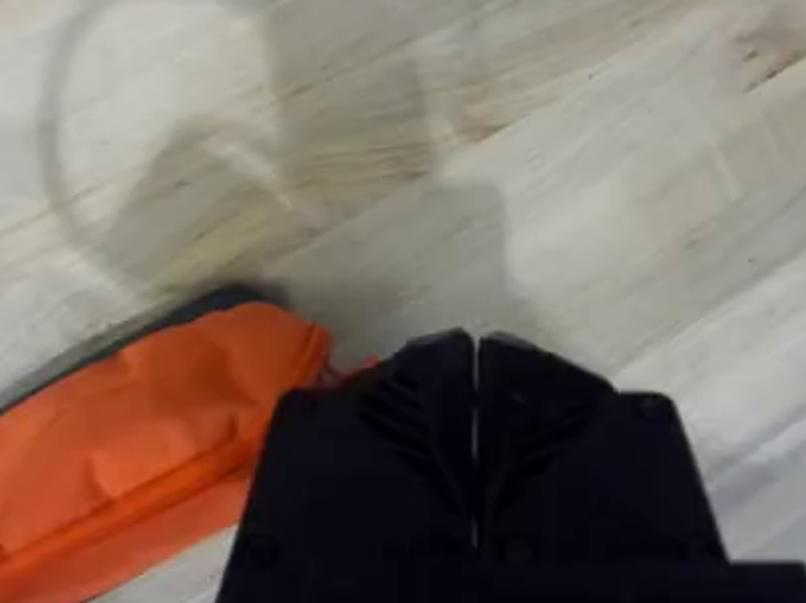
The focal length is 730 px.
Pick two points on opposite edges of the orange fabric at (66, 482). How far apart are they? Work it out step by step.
Real size ≈ 7.5 cm
Edge pixels: (23, 402), (119, 581)
Size in pixels = √((119 − 23)² + (581 − 402)²) = 203 px
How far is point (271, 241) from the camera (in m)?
0.315
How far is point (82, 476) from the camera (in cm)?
23.4
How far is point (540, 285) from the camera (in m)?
0.352
